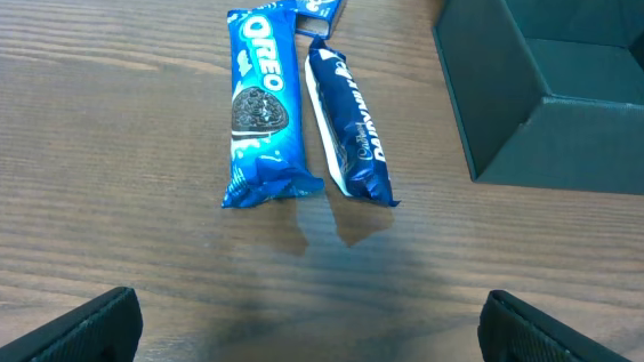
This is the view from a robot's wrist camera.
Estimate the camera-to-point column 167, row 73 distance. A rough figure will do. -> 0.28 m.
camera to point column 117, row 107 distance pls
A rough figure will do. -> 0.26 m.
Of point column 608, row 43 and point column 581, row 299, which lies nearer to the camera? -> Point column 581, row 299.
